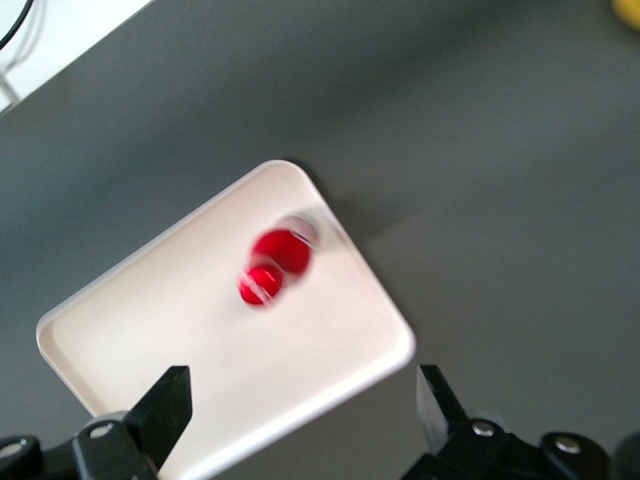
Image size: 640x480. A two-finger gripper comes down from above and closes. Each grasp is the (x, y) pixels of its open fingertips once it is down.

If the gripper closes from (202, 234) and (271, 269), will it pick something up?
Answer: No

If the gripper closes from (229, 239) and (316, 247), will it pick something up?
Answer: No

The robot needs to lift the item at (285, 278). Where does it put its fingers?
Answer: [[235, 258], [303, 291]]

